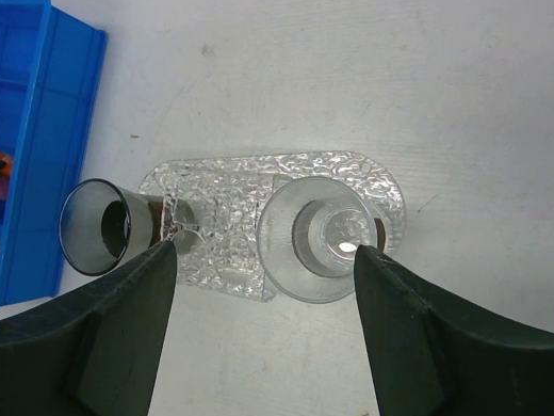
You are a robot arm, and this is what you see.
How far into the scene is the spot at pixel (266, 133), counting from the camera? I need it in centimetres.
41 centimetres
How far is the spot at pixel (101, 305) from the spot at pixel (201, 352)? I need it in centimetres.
37 centimetres
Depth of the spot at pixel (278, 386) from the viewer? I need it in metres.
0.40 metres
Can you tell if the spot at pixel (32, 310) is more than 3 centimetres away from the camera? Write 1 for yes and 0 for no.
1
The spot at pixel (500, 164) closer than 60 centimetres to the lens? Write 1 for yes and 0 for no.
1
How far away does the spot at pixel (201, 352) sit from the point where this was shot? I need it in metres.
0.44 metres
